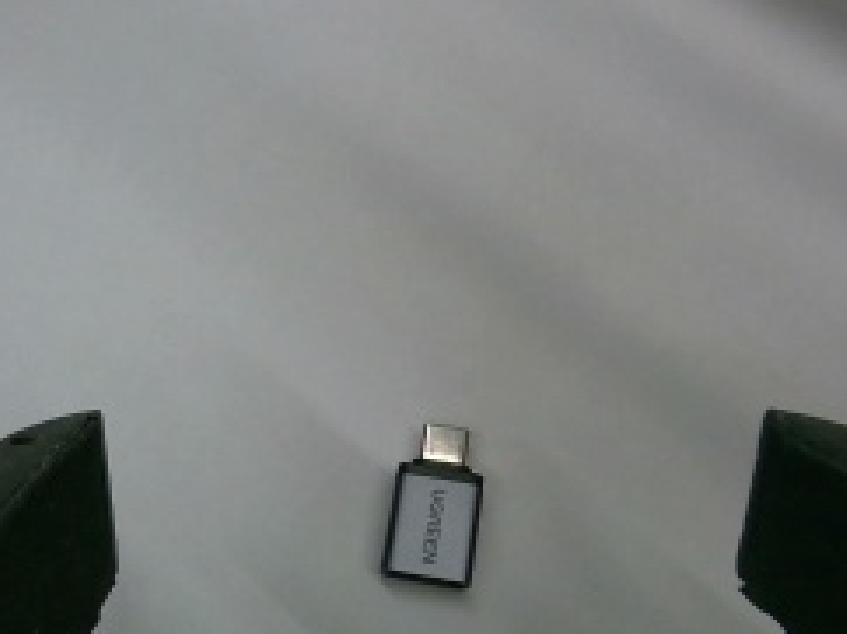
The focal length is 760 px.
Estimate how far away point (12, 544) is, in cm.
6.9
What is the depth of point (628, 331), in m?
0.14
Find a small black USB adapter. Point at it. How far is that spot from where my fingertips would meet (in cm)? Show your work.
Where the fingertips would meet: at (418, 443), depth ≈ 11.2 cm
Small black USB adapter: at (439, 488), depth ≈ 12.6 cm
Forward = object depth − fingertip depth = 12.6 − 11.2 = 1.4 cm
Right of the fingertips ≈ 0.4 cm
Down from the fingertips ≈ 0.8 cm
Straight-line distance = √(forward² + right² + down²) = √(1.4² + 0.4² + 0.8²) = 1.7 cm
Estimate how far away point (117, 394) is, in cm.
13.5
